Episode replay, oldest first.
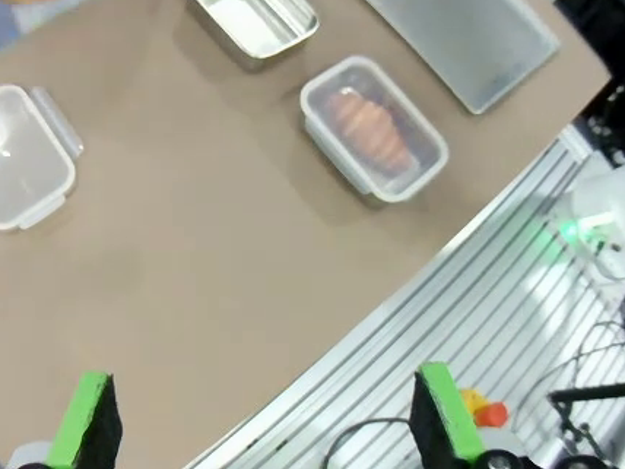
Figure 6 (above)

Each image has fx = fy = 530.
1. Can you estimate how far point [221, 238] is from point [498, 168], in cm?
~43 centimetres.
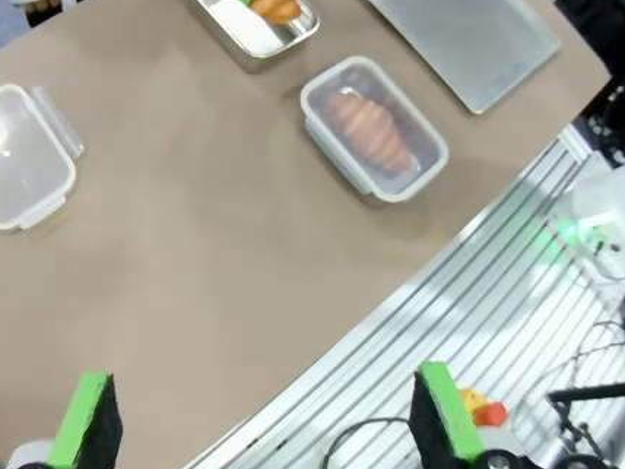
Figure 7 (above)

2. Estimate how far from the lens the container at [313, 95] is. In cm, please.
~67 centimetres.
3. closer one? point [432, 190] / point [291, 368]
Point [291, 368].
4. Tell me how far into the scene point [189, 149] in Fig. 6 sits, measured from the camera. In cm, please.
~65 centimetres.
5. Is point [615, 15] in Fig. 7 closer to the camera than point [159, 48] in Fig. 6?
No.
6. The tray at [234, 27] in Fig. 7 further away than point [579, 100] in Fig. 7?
No.
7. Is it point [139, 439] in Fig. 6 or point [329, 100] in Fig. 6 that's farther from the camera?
Point [329, 100] in Fig. 6.
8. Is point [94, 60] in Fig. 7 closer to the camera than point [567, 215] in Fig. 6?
Yes.
